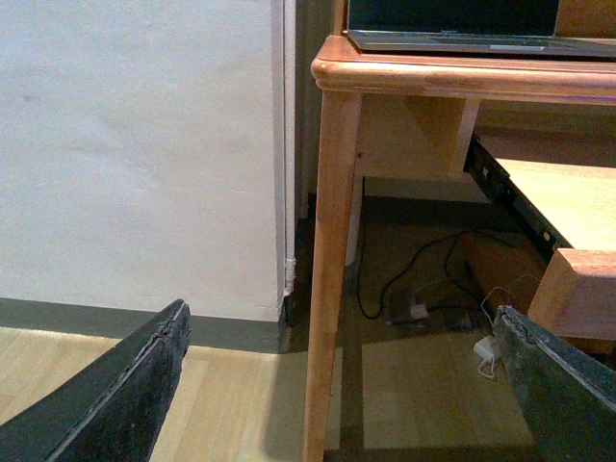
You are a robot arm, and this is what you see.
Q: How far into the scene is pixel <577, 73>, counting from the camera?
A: 34.3 centimetres
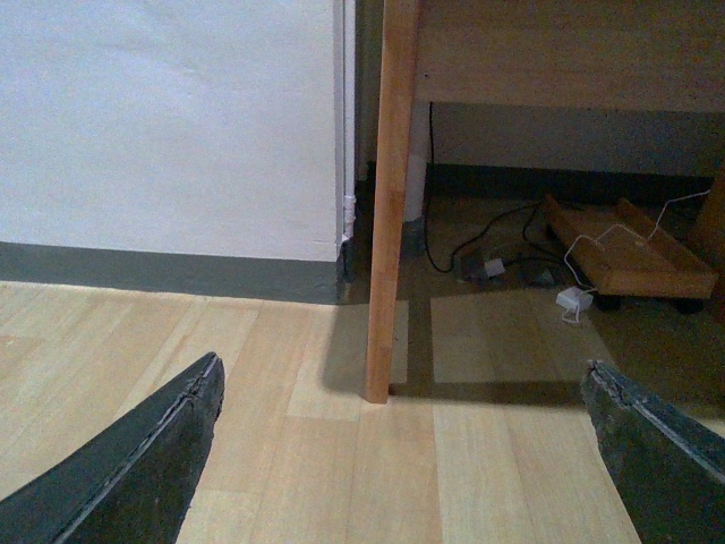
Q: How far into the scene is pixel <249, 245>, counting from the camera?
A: 92.3 centimetres
